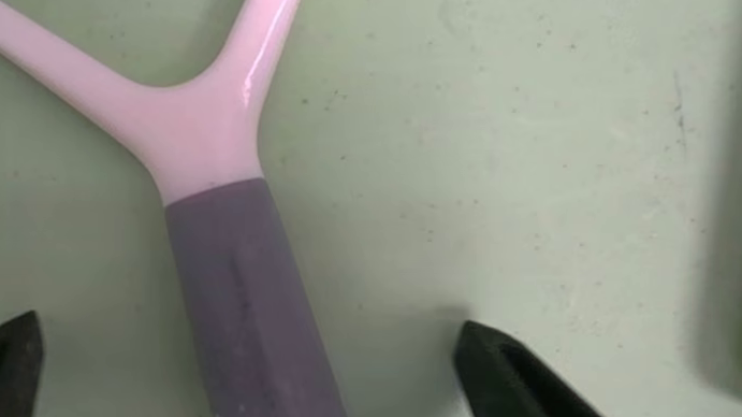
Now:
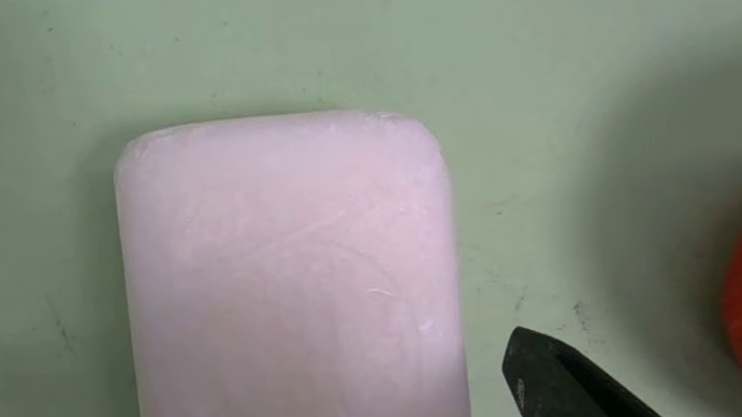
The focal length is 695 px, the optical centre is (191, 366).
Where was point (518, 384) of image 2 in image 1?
on the gripper
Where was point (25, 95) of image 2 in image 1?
out of view
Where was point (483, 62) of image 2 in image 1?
out of view
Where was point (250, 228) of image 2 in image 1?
out of view
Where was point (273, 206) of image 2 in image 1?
out of view
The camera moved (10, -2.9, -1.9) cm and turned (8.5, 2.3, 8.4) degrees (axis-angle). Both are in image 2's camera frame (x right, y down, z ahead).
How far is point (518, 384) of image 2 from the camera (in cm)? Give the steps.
In image 1: it moves with the camera, so can't triangulate
Depth ≈ 12.3 cm
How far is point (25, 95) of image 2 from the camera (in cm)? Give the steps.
In image 1: out of view, so can't triangulate
Depth ≈ 14.4 cm
